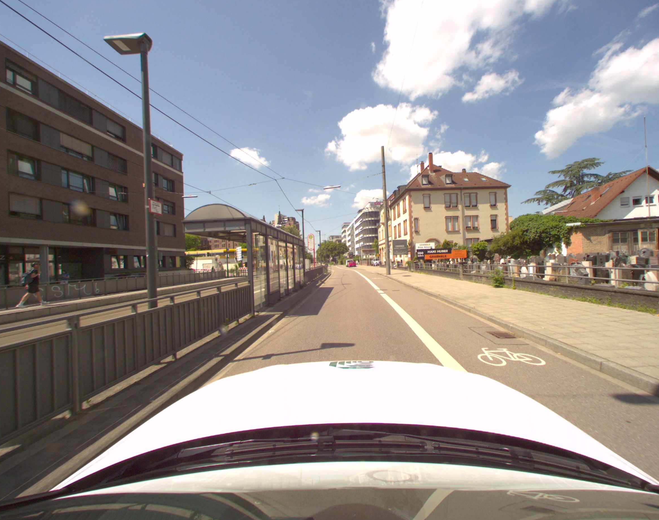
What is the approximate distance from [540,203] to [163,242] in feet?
286

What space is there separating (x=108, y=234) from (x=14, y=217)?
7.24 m

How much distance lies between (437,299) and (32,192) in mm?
29167

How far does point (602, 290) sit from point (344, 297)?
7980 mm

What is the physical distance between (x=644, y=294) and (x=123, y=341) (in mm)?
9517

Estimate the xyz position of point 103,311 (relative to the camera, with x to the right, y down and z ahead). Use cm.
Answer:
(-240, 55, 310)

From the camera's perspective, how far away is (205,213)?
7512 millimetres

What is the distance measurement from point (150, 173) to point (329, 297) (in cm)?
838

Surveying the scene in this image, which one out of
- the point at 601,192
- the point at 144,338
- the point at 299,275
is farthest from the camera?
the point at 601,192

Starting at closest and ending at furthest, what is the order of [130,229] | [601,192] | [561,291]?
[561,291]
[130,229]
[601,192]

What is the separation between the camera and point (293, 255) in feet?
42.2

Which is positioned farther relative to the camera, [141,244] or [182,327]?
[141,244]

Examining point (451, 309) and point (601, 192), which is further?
point (601, 192)

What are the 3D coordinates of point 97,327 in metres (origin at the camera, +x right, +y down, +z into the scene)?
(-2.45, 0.70, 3.08)

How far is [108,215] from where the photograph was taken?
27972mm

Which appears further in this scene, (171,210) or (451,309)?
(171,210)

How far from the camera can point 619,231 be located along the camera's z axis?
19.1 metres

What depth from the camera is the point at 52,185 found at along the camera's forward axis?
911 inches

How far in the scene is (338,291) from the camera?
13835 millimetres

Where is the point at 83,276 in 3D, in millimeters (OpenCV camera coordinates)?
(-23062, 1507, 27413)

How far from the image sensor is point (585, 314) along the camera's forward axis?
5.80m

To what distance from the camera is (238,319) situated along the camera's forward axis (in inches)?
257

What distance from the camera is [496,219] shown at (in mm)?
38441
